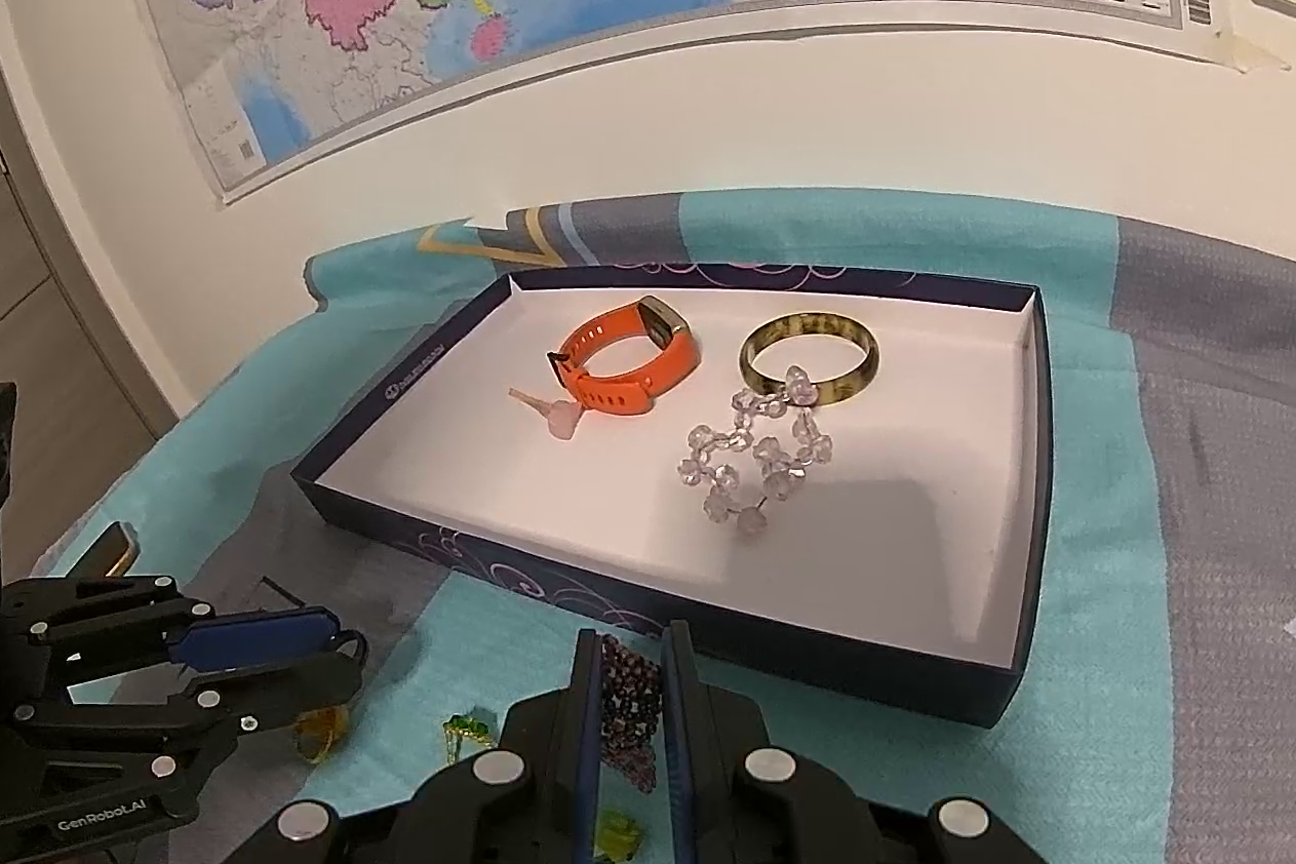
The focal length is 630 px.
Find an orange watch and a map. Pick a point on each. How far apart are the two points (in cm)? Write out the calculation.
Orange watch: pixel (631, 391), depth ≈ 26.4 cm
Map: pixel (301, 21), depth ≈ 37.5 cm
Difference across the image ≈ 46.3 cm
Depth difference = 37.5 − 26.4 = 11.1 cm
Straight-line distance = √(difference across the image² + depth difference²) = √(46.3² + 11.1²) = 47.6 cm
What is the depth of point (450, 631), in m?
0.218
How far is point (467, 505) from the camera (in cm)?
26.3
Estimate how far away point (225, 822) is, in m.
0.175
